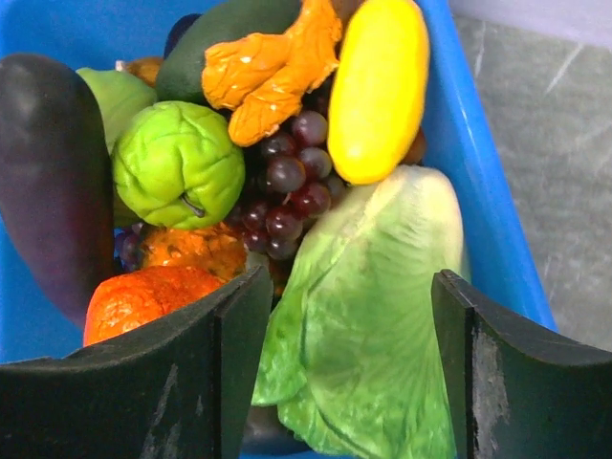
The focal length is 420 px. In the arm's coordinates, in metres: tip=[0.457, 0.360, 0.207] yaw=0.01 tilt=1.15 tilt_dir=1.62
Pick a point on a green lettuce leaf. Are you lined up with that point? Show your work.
Green lettuce leaf: pixel (374, 326)
Where the gripper would land if it went straight down: (362, 294)
Error right in the image ≈ 0.006 m
Error up in the image ≈ -0.014 m
Image right, in the arm's axes = (cos(yaw), sin(yaw)) = (cos(0.01), sin(0.01)) = (1.000, 0.010)
Image up, in the arm's axes = (-sin(yaw), cos(yaw)) = (-0.010, 1.000)
Move = error right × image right + error up × image up = 0.006 × (1.000, 0.010) + (-0.014) × (-0.010, 1.000) = (0.006, -0.014) m
Target = tip + move = (0.457, 0.360) + (0.006, -0.014) = (0.463, 0.346) m
Length of the move = √(0.006² + (-0.014)²) = 0.015 m
Lined up (within 0.02 m)? 0.015 < 0.02, so yes
